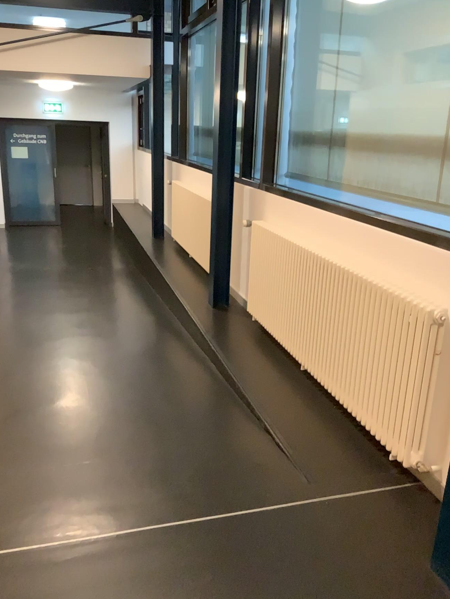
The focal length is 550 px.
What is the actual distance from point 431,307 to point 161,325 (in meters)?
3.02

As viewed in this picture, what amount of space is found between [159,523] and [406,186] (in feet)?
6.70

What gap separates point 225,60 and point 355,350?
275 cm

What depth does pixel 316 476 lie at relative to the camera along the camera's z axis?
253 centimetres

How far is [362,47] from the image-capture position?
3.21m

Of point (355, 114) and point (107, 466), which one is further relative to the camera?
point (355, 114)

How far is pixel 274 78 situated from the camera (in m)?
4.16

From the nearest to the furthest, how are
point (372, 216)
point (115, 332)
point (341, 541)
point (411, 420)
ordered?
1. point (341, 541)
2. point (411, 420)
3. point (372, 216)
4. point (115, 332)

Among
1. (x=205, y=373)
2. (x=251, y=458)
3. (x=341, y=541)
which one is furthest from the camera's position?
(x=205, y=373)

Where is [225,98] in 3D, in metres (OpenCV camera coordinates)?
(0.01, -1.62, 4.43)

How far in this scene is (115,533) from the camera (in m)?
2.13

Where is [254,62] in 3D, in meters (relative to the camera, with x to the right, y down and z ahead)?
(0.23, -1.84, 4.26)

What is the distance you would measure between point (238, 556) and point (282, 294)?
6.59 ft

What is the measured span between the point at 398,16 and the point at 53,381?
9.75 feet

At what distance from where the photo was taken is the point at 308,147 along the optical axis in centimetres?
397

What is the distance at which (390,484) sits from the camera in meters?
2.49

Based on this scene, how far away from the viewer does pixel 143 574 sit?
1.94 m

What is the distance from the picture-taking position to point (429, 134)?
267 centimetres

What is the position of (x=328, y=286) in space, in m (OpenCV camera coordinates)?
(0.58, -0.07, 3.07)

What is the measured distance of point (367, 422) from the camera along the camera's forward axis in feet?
8.87

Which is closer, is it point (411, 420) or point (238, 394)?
point (411, 420)

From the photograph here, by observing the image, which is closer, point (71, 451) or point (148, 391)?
point (71, 451)

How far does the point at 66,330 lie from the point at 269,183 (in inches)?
83.1
